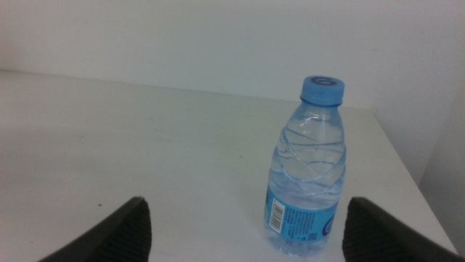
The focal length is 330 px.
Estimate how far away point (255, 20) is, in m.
0.58
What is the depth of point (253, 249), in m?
0.31
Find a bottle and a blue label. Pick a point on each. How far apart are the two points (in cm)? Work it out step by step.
Bottle: pixel (307, 170), depth ≈ 26.1 cm
Blue label: pixel (302, 225), depth ≈ 27.8 cm
Difference in the image plane ≈ 4.8 cm
Depth difference = 27.8 − 26.1 = 1.7 cm
Distance = √(difference in the image plane² + depth difference²) = √(4.8² + 1.7²) = 5.1 cm
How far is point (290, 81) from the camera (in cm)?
63.1
